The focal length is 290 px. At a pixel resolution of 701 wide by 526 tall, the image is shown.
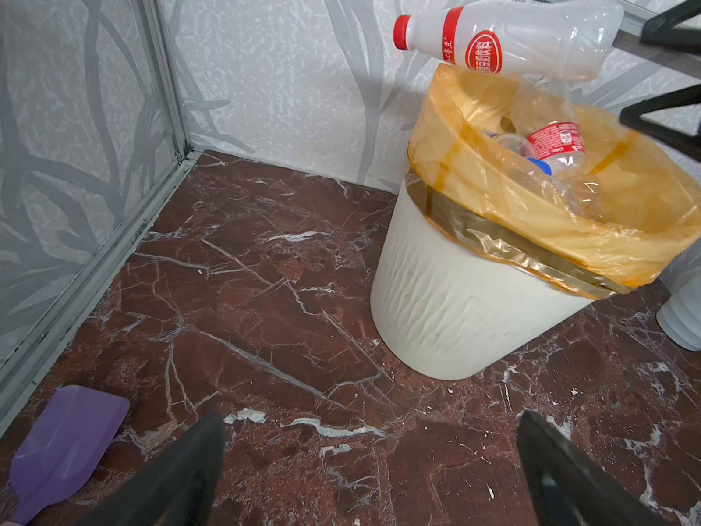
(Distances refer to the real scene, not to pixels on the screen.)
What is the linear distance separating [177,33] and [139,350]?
1.600 feet

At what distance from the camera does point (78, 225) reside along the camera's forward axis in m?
0.455

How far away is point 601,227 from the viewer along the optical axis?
18.4 centimetres

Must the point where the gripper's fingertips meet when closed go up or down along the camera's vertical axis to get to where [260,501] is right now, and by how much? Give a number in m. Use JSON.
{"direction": "down", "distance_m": 0.176}

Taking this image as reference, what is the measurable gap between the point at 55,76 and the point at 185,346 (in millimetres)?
349

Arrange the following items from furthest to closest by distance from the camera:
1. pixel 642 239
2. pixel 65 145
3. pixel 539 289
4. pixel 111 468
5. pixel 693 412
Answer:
pixel 693 412 → pixel 65 145 → pixel 111 468 → pixel 539 289 → pixel 642 239

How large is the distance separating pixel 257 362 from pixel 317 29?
1.654 ft

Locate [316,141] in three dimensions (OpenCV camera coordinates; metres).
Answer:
(-0.072, -0.244, 0.638)

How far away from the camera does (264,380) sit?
377 millimetres

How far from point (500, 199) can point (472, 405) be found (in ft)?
1.029

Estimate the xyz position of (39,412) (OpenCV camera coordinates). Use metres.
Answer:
(-0.314, 0.142, 0.321)

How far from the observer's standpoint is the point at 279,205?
1.881ft

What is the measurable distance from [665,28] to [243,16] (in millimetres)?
548

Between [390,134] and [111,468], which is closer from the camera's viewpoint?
[111,468]

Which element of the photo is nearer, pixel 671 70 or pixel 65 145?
pixel 65 145

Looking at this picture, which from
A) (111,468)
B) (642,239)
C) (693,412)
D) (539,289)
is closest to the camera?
(642,239)

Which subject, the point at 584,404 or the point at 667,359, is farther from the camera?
the point at 667,359

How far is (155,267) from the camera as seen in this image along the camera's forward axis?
44.5cm

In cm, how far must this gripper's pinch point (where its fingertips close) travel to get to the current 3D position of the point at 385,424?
31.1

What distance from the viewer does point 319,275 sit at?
49.1 centimetres

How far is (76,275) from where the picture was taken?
0.466 meters

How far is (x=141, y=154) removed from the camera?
560 mm

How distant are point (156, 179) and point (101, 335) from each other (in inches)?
13.67

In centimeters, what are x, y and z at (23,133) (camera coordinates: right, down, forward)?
(-37.3, -14.0, 36.3)

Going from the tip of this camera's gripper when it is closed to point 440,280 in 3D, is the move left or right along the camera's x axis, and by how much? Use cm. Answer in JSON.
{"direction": "right", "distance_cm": 8.1}

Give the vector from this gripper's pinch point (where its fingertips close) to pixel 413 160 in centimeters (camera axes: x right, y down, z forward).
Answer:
(4.9, -13.3, 15.5)

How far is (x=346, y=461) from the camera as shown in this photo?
34.0 cm
